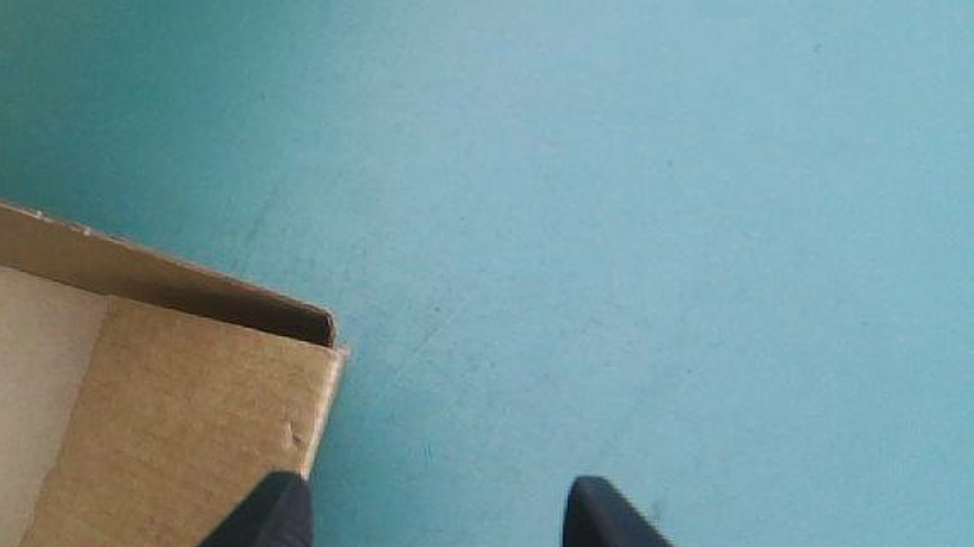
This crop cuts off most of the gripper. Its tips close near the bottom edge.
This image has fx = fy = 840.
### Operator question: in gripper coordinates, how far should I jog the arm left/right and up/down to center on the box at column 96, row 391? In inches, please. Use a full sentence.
The alignment correction needed for the box at column 96, row 391 in the gripper's own frame is 4.8 inches to the left and 2.4 inches down.

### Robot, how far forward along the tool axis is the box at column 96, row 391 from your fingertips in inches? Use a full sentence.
To be level with the box at column 96, row 391, the gripper must still advance 6.7 inches.

